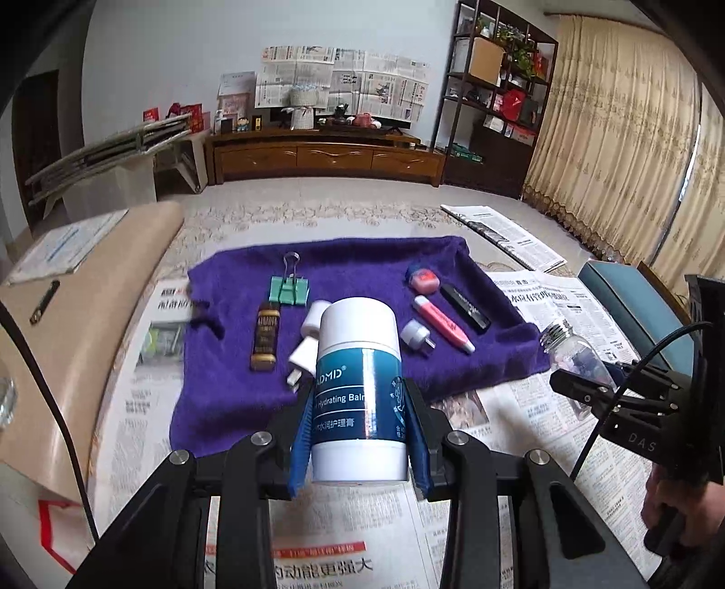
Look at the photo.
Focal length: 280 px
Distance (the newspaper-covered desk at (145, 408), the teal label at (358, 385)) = 8.8 inches
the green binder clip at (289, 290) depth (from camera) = 11.6 inches
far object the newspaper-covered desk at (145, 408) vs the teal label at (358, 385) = The newspaper-covered desk
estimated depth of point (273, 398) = 7.2 inches
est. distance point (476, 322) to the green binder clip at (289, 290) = 8.4 inches
